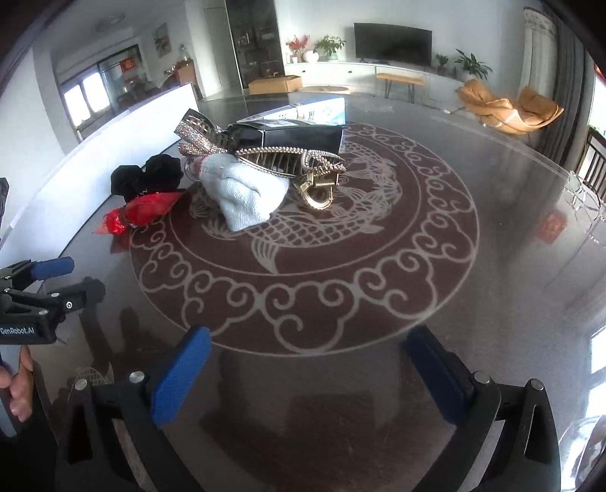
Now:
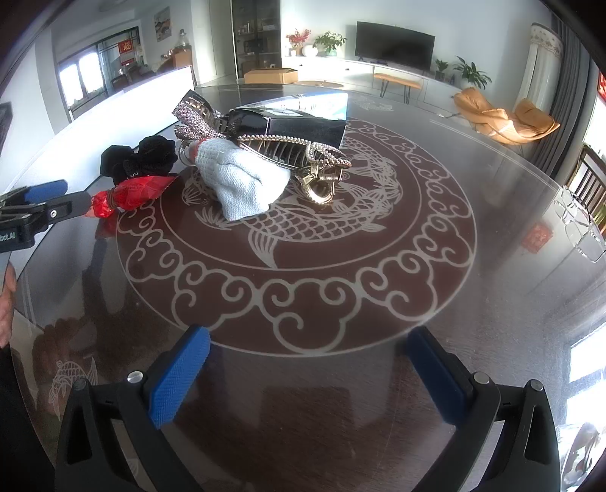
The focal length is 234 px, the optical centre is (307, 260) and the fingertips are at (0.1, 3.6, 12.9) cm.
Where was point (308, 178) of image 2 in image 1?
[304, 185]
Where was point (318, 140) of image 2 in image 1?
[314, 147]
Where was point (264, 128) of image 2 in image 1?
[261, 141]
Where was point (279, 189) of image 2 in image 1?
[279, 198]
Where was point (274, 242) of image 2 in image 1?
[276, 249]
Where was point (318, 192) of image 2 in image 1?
[317, 198]
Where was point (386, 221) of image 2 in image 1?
[385, 222]
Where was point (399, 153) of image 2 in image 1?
[398, 153]
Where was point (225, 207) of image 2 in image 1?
[228, 219]
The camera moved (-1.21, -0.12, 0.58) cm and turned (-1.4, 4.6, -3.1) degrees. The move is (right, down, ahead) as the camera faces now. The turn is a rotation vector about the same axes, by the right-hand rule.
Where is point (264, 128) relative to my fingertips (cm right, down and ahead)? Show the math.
Match in image 1: (261, 141)
Lens distortion: large, but it has little effect on this depth
Corrected for the turn = (261, 141) rotated by (1.4, -4.6, 3.1) degrees = (247, 129)
Parallax in x = 247 - 264 = -17 px
Pixels from centre = 247 - 307 = -60 px
Depth = (focal length * move right - pixels from centre * move ahead) / parallax = (234 * (-1.21) - (-60) * 0.58) / (-17) = (-283.14 - (-34.8)) / (-17) = -248.34 / (-17) = 14.6 cm
Right of the camera ≈ -3.0 cm
Down from the camera ≈ -9.4 cm
Offset = (right, down, depth) - fingertips = (-3.0, -9.4, 14.6) - (0.1, 3.6, 12.9) = (-3.1, -13.0, 1.7) cm
Between the fingers? no
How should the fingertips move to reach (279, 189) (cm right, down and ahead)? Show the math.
Match in image 1: (279, 198)
Lens distortion: small
Corrected for the turn = (279, 198) rotated by (1.4, -4.6, 3.1) degrees = (263, 189)
Parallax in x = 263 - 279 = -16 px
Pixels from centre = 263 - 307 = -44 px
Depth = (focal length * move right - pixels from centre * move ahead) / parallax = (234 * (-1.21) - (-44) * 0.58) / (-16) = (-283.14 - (-25.52)) / (-16) = -257.62 / (-16) = 16.1 cm
Right of the camera = (x - centre x) * depth / focal length = (279 - 307) * 16.1 / 234 = -1.9 cm
Down from the camera = (y - centre y) * depth / focal length = (189 - 260) * 16.1 / 234 = -4.9 cm
Offset = (right, down, depth) - fingertips = (-1.9, -4.9, 16.1) - (0.1, 3.6, 12.9) = (-2.0, -8.5, 3.2) cm
Between the fingers? no
